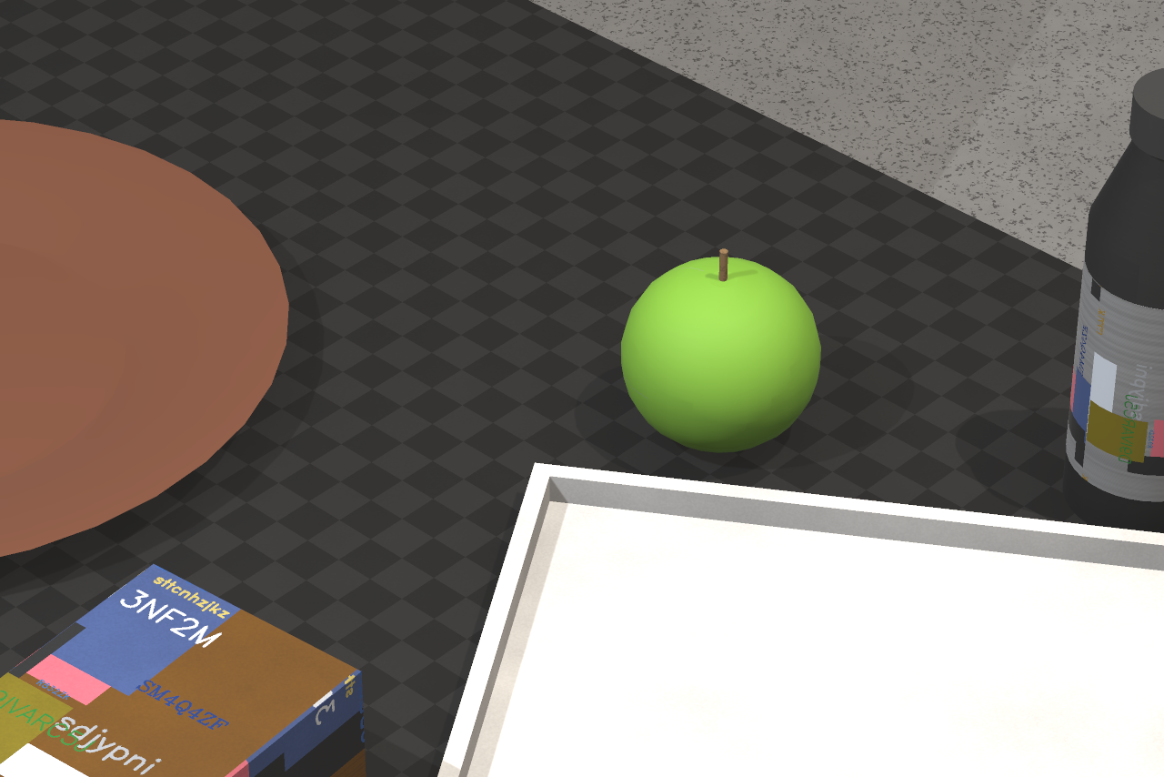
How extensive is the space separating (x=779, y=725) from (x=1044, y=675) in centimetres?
7.9

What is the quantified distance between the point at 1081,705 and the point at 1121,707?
0.037 ft

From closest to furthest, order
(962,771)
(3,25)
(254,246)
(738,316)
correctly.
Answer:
(962,771), (738,316), (254,246), (3,25)

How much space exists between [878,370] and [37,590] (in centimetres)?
27.4

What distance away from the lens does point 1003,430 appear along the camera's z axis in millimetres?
1192

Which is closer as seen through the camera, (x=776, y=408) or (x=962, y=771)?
(x=962, y=771)

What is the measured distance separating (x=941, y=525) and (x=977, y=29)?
6.722ft

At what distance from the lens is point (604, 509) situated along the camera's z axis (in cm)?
115.6

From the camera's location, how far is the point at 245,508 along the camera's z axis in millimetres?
1161

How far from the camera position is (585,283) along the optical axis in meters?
1.255

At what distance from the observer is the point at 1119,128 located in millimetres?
3030

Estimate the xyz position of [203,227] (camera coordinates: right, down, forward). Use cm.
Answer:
(-12.2, -5.2, 125.4)

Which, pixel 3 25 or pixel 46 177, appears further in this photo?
pixel 3 25

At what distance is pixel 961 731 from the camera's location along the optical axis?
1.076 m

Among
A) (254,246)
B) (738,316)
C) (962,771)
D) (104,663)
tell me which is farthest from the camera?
(254,246)

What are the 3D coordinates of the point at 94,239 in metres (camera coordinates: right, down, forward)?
(-0.158, -0.048, 1.260)

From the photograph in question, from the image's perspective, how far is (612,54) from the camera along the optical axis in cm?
136.8

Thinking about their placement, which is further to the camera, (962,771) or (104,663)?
(962,771)

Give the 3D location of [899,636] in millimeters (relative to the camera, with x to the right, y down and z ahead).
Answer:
(91, 71, 1109)

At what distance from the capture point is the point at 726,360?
114.6 centimetres

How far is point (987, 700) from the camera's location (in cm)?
108.7

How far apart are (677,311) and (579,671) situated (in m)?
0.121

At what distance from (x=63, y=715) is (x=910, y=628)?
0.856 ft
